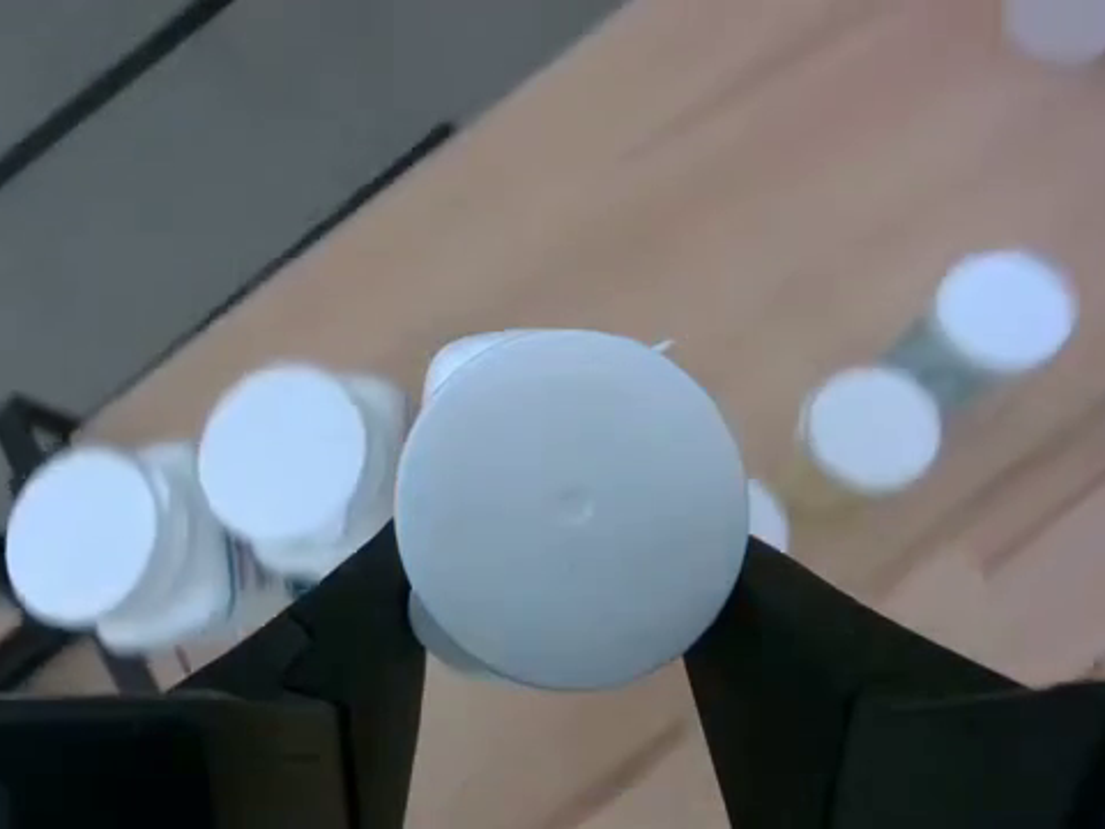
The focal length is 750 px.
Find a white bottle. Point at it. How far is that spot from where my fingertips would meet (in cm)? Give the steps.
Where the fingertips would meet: at (543, 553), depth ~ 11.0 cm
White bottle: at (997, 325), depth ~ 15.7 cm
Ahead = object depth - fingertip depth = 15.7 - 11.0 = 4.7 cm
Right of the fingertips ~ 10.1 cm
Down from the fingertips ~ -4.0 cm
Straight-line distance = sqrt(ahead**2 + right**2 + down**2) = sqrt(4.7**2 + 10.1**2 + (-4.0)**2) = 11.8 cm
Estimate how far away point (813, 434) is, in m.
0.158
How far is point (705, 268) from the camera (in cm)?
23.2
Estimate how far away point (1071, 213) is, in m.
0.213
